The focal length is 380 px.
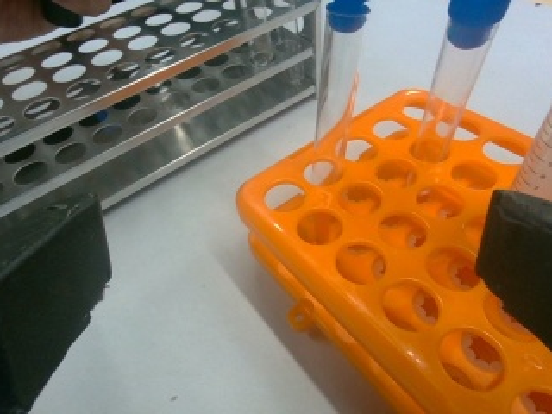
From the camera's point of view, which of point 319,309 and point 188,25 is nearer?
point 319,309

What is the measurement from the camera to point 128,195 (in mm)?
233

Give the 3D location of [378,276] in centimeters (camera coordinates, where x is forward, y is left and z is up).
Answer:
(13.7, -3.7, -2.5)

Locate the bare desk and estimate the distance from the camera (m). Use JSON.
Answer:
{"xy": [185, 285], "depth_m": 0.194}

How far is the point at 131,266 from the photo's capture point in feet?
0.672

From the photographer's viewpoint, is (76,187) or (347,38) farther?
(76,187)

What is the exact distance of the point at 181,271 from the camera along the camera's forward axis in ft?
0.656

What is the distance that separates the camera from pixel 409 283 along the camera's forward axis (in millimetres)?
131

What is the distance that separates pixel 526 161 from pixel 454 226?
33 mm

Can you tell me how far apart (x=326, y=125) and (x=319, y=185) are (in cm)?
2.8

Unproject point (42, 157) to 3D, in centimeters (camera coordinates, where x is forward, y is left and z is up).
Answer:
(21.0, 13.4, 2.8)

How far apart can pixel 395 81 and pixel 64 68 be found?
235 millimetres

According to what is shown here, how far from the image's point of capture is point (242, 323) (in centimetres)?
17.8

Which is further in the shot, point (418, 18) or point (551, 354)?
point (418, 18)

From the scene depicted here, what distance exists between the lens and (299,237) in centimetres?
14.7

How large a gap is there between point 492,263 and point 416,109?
0.162 metres

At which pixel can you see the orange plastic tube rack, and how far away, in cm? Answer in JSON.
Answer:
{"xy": [418, 285], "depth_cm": 13.0}

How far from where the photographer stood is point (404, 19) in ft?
1.204

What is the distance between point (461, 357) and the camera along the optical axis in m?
0.114
